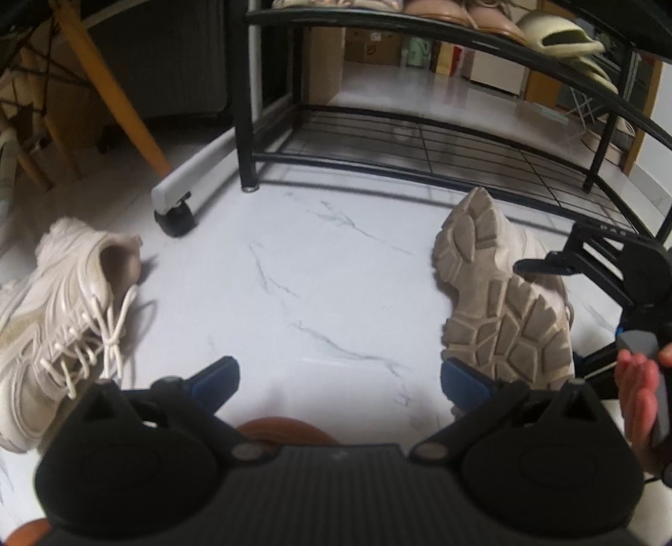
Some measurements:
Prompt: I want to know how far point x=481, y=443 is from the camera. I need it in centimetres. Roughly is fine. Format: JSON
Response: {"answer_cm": 6}

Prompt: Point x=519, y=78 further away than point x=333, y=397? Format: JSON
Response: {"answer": true}

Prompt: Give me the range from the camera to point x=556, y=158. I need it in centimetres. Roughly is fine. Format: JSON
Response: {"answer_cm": 57}

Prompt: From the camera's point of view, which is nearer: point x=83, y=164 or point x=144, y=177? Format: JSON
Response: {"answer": "point x=144, y=177"}

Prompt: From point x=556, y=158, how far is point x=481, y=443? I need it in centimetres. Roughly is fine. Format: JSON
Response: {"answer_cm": 79}

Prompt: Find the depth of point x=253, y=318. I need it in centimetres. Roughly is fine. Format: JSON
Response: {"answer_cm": 27}

